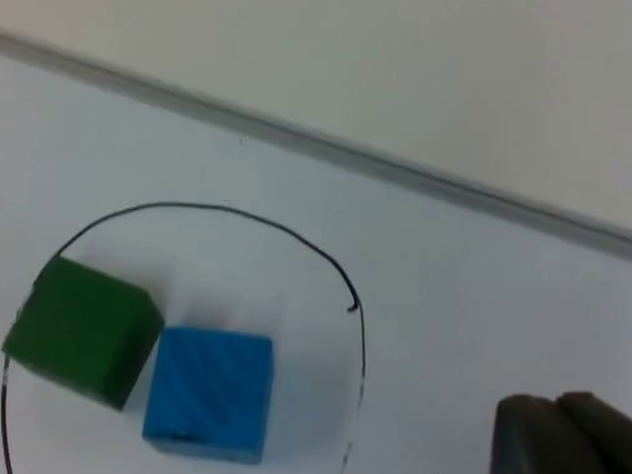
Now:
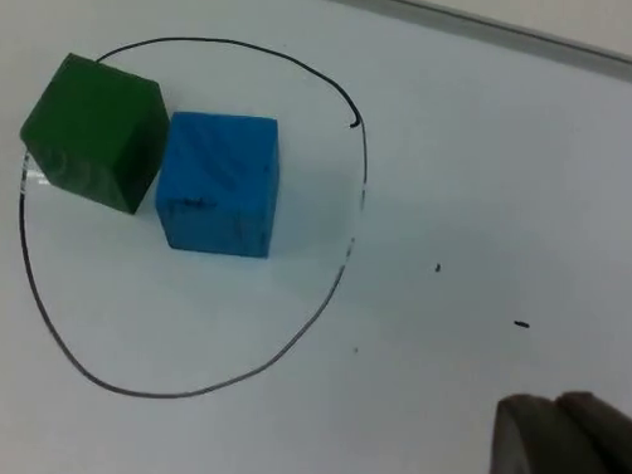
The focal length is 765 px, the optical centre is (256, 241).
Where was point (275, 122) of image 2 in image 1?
[269, 342]
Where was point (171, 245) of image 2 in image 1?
[158, 450]
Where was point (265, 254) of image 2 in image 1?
[257, 462]
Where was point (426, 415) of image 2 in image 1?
out of view
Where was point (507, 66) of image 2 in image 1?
[510, 243]
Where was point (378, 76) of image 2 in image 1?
[376, 251]
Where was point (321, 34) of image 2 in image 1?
[317, 202]
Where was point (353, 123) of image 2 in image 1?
[350, 307]
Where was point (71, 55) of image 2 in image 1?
[56, 258]
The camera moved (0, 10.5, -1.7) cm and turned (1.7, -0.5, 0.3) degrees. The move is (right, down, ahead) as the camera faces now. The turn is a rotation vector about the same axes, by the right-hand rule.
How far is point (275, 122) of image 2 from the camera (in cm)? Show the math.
In image 1: (269, 342)
Lens distortion: small
Without the rotation = (269, 342) rotated by (-1.7, 0.5, -0.3) degrees = (276, 365)
Shift in y = 365 − 122 = 243 px
Pixels from centre = 365 − 241 = 124 px
Depth = (focal length × move down − pixels from centre × move ahead) / shift = (765 × 10.5 − 124 × (-1.7)) / 243 = (8032.5 − (-210.8)) / 243 = 8243.3 / 243 = 33.9 cm
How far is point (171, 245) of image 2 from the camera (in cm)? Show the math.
In image 1: (158, 450)
Lens distortion: small
Without the rotation = (158, 450) rotated by (-1.7, 0.5, -0.3) degrees = (165, 475)
Shift in y = 475 − 245 = 230 px
Pixels from centre = 475 − 241 = 234 px
Depth = (focal length × move down − pixels from centre × move ahead) / shift = (765 × 10.5 − 234 × (-1.7)) / 230 = (8032.5 − (-397.8)) / 230 = 8430.3 / 230 = 36.7 cm
